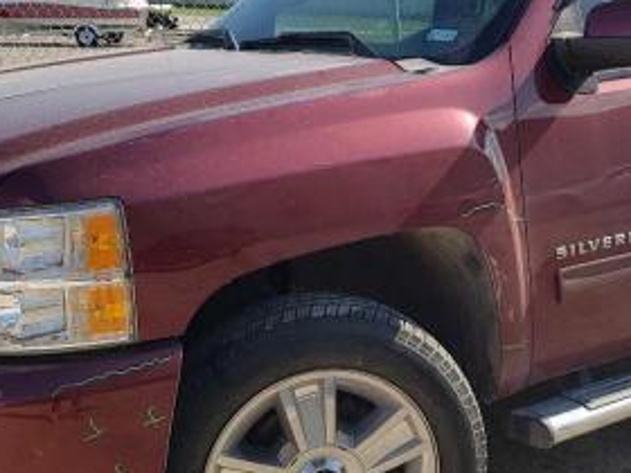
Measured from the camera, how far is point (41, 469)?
2.51 m

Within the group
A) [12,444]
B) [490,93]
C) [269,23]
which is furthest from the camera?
[269,23]

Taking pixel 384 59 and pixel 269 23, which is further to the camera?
pixel 269 23

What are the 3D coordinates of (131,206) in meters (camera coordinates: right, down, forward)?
(-0.38, -0.06, 2.48)

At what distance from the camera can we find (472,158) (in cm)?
285

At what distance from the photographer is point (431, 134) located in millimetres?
2809

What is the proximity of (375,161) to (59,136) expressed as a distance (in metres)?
0.71

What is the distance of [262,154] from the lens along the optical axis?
2.61 metres

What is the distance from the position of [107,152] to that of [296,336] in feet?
1.96

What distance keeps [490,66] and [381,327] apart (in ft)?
2.50

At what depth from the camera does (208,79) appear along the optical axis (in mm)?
3029

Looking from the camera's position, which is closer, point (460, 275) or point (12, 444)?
point (12, 444)

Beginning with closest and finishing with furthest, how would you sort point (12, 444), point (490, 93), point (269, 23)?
point (12, 444) → point (490, 93) → point (269, 23)

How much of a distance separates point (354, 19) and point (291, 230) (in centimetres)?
117

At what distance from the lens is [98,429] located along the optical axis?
8.21 ft

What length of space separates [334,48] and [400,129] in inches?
28.6

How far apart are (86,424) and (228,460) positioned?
14.4 inches

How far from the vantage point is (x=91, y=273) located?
8.14ft

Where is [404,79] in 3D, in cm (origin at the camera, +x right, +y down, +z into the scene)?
(23, -40, 289)

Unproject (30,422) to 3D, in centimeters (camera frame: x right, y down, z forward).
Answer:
(-59, 39, 247)

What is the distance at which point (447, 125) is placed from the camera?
9.31 feet

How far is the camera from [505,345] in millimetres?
3033

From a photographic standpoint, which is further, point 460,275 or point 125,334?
point 460,275
